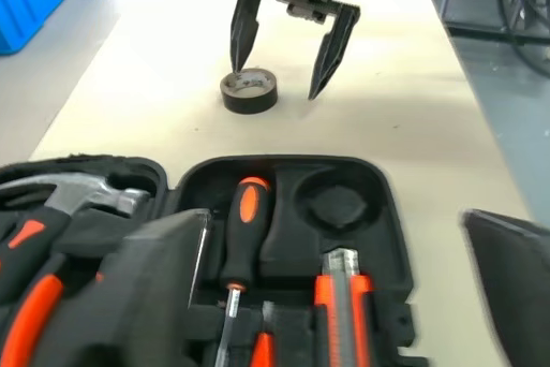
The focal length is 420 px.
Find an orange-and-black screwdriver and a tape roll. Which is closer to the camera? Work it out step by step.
Orange-and-black screwdriver: pixel (248, 220), depth ≈ 26.0 cm
Tape roll: pixel (250, 89), depth ≈ 38.5 cm
Comparison: 26.0 < 38.5
Closer: orange-and-black screwdriver
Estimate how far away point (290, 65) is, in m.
0.436
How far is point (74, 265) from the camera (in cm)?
25.2
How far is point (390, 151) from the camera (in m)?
0.339
